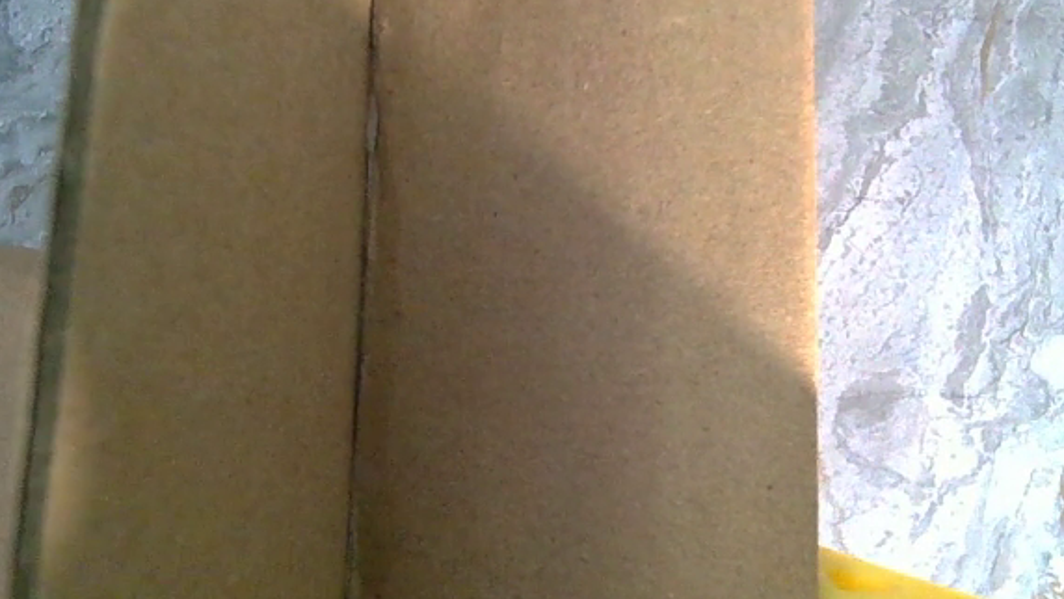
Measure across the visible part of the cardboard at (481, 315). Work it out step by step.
Physical size ~ 6.2 cm
Endpoints: (45, 315), (813, 315)
Apparent size = 813 - 45 = 768 px
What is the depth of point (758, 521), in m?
0.07
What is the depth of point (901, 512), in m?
0.22
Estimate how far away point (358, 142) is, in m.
0.07
